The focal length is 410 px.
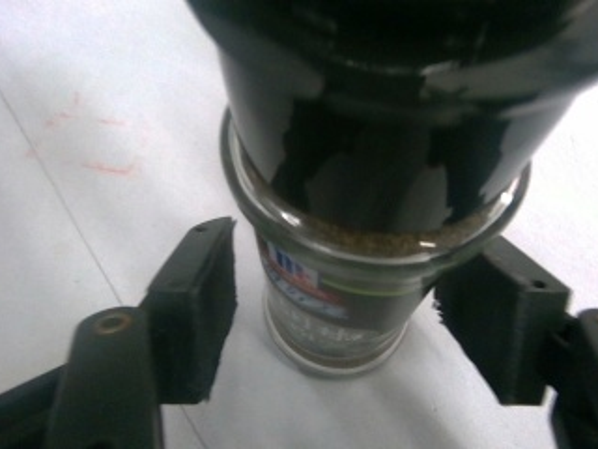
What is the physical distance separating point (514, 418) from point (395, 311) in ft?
0.24

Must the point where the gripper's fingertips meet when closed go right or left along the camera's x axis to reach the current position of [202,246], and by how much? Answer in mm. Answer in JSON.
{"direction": "left", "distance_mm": 28}

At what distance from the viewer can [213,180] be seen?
148mm

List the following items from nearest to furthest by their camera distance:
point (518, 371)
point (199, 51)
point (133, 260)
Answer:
point (518, 371), point (133, 260), point (199, 51)

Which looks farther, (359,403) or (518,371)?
(359,403)

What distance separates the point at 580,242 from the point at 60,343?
16.7 centimetres

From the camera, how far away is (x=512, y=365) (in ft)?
0.22

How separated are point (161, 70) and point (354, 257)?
0.537 ft

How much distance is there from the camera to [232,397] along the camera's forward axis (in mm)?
111

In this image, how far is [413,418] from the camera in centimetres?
10.8

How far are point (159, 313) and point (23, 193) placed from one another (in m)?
0.12

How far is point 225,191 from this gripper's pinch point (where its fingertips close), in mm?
52

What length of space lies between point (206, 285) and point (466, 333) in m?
0.05

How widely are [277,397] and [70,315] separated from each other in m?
0.07

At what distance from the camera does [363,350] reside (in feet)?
0.31

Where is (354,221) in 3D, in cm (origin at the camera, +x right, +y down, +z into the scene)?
(0.6, 0.0, 4.4)

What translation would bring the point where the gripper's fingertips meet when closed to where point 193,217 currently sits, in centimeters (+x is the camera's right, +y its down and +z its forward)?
(-4.5, -0.9, 2.8)

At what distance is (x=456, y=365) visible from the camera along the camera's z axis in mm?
115

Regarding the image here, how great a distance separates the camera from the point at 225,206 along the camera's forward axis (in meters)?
0.14

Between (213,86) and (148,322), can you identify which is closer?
(148,322)

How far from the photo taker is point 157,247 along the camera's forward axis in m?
0.14

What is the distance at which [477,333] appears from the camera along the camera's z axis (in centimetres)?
7.8

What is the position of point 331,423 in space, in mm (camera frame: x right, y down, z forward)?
(9, 53, 108)

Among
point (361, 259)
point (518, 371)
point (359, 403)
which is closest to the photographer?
point (361, 259)

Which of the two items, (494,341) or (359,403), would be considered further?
(359,403)

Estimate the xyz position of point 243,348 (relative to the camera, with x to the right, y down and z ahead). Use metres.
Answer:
(-0.016, 0.036, 0.118)

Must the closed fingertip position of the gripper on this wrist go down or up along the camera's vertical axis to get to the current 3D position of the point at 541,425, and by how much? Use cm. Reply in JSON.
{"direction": "down", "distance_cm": 4.7}
